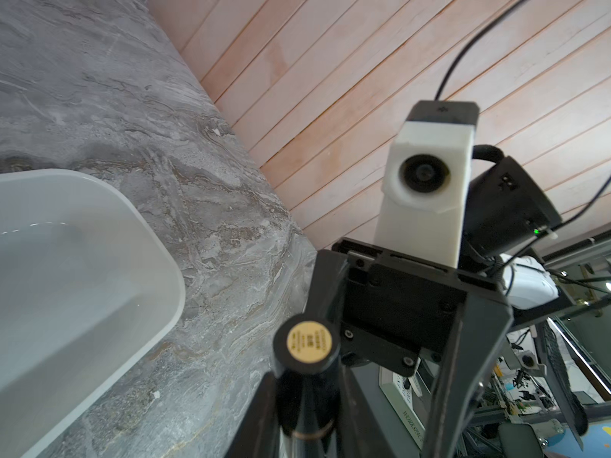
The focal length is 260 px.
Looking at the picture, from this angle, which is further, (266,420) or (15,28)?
(15,28)

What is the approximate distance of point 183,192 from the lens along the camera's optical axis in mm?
410

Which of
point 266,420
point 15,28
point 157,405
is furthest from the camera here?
point 15,28

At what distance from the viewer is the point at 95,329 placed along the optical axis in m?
0.239

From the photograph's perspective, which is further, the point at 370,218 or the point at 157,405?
the point at 370,218

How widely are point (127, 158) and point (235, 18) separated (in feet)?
1.318

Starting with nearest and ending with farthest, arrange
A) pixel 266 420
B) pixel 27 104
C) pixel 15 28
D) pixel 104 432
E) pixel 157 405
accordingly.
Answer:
1. pixel 266 420
2. pixel 104 432
3. pixel 157 405
4. pixel 27 104
5. pixel 15 28

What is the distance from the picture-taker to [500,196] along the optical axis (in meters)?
0.181

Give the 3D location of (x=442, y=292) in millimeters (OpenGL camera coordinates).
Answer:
(73, -32, -136)

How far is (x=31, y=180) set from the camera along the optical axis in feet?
0.668

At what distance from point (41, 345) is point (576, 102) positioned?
0.858m

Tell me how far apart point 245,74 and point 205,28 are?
12.0cm

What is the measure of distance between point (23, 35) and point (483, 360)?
21.62 inches

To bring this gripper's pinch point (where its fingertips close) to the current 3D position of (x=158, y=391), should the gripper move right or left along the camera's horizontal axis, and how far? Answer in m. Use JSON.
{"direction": "left", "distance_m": 0.148}

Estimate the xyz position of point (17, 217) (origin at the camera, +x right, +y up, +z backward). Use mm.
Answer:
(-242, 9, -217)

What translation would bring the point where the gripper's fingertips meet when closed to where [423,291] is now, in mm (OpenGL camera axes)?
(65, 20, -47)

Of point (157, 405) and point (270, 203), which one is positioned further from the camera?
point (270, 203)

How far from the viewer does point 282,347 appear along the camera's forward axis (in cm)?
6.8

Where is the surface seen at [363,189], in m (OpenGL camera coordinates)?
(0.145, 0.092, -0.646)

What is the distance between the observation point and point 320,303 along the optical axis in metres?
0.137

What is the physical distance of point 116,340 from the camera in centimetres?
24.8

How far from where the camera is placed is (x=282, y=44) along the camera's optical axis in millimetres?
564

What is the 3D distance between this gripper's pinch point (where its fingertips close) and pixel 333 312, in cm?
5.1

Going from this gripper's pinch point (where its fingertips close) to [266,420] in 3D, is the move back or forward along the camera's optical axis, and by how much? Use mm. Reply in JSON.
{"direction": "back", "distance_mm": 27}

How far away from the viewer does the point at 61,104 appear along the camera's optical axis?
32.0 cm

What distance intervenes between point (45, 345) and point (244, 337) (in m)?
0.212

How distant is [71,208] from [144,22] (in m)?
0.510
